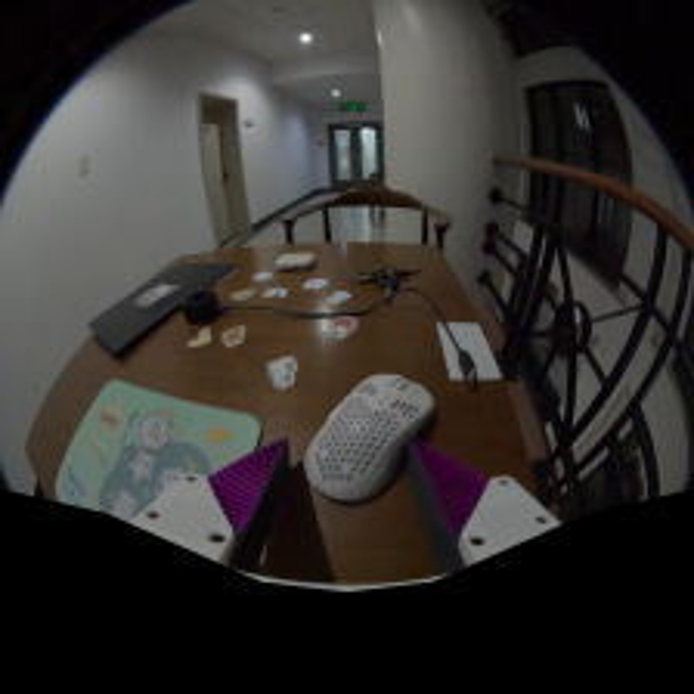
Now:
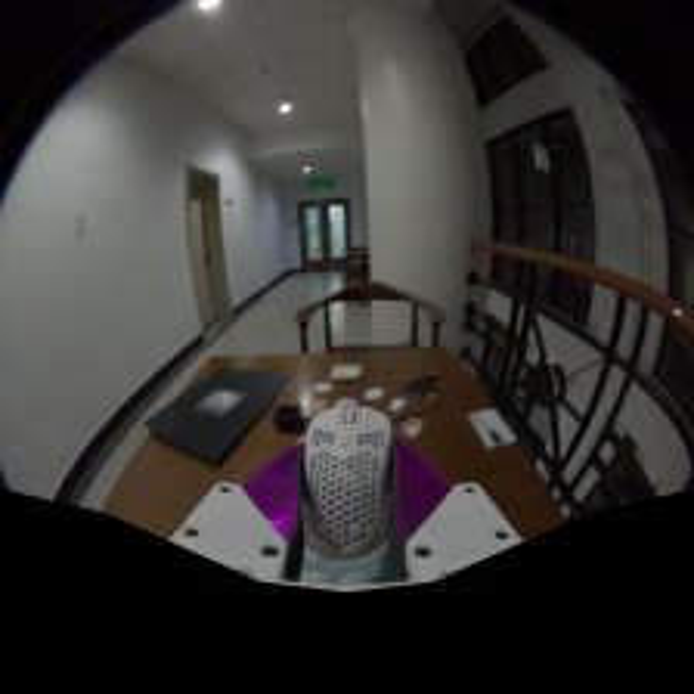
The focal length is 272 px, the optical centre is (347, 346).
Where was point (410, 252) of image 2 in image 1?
[426, 161]
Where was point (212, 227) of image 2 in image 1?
[230, 148]
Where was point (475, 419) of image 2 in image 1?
[444, 333]
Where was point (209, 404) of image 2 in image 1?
[144, 297]
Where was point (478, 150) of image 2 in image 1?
[505, 76]
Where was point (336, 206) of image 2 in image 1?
[367, 128]
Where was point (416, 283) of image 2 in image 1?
[432, 194]
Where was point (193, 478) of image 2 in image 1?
[98, 372]
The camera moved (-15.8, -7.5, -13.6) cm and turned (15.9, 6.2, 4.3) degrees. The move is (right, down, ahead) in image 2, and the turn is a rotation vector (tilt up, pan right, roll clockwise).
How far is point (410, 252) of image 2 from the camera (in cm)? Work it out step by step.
Same point in image 1: (426, 161)
Lens distortion: too large to triangulate
Estimated depth ≈ 149.7 cm
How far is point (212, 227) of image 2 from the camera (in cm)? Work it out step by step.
Same point in image 1: (230, 148)
Lens distortion: too large to triangulate
Estimated depth ≈ 311.0 cm
